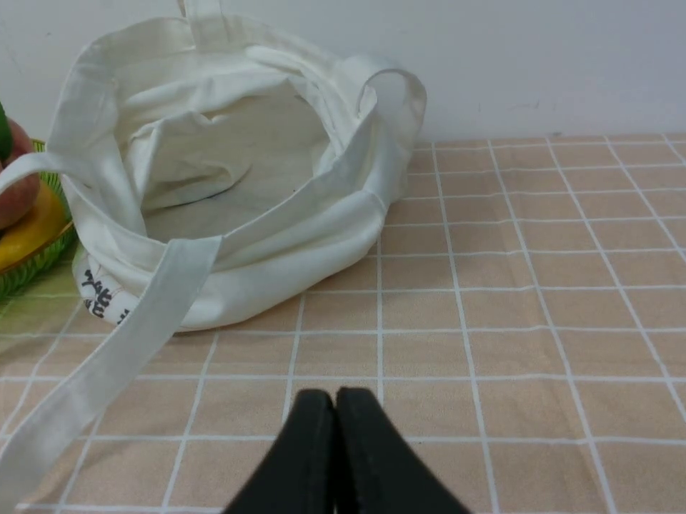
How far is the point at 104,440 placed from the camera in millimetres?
332

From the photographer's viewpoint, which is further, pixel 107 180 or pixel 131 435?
pixel 107 180

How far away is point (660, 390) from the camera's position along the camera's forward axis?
34.2 cm

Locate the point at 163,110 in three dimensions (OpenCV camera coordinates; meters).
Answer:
(-0.129, -0.105, 0.462)

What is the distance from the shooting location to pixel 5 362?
385mm

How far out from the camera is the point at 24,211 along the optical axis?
43.7 centimetres

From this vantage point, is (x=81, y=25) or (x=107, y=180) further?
(x=81, y=25)

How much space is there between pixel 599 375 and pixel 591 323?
0.04 metres

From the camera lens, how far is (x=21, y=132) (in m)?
0.44

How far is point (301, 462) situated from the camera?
87 mm

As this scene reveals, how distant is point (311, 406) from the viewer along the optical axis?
10.5 centimetres

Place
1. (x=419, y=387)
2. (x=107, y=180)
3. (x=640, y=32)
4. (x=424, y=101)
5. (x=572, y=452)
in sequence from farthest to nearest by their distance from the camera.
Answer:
(x=640, y=32), (x=424, y=101), (x=107, y=180), (x=419, y=387), (x=572, y=452)

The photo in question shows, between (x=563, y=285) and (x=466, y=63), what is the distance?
238 mm

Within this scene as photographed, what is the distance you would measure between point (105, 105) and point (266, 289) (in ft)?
0.58

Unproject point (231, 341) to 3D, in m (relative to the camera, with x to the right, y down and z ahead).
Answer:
(-0.068, 0.052, 0.392)

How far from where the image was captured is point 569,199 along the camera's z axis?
1.674 ft

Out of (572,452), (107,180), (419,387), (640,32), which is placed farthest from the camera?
(640,32)

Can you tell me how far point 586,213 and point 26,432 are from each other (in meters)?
0.40

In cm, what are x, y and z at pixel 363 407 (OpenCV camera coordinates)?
(0.3, 2.5, 10.5)

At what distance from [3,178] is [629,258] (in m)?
0.40

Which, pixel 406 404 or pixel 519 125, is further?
pixel 519 125

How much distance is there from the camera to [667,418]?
327 millimetres

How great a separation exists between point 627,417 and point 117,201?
1.028 ft
